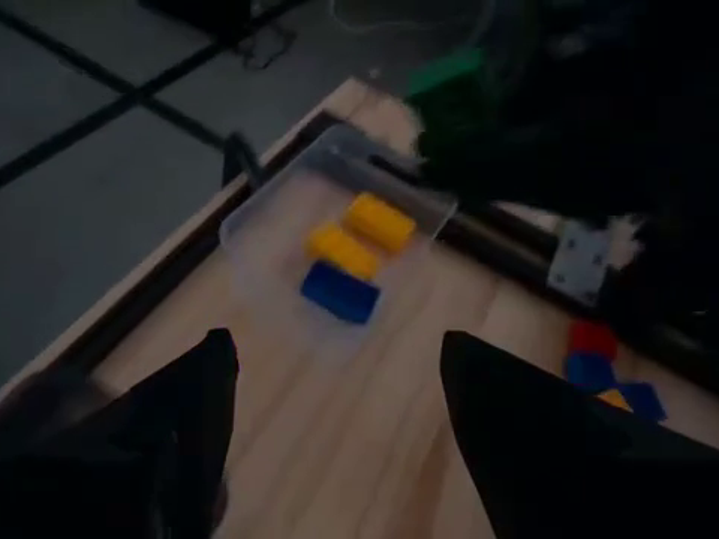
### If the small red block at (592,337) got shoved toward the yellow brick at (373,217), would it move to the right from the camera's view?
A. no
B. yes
A

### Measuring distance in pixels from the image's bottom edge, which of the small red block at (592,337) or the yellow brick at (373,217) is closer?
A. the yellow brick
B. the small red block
B

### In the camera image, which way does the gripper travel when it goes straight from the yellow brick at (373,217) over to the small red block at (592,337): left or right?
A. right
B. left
A

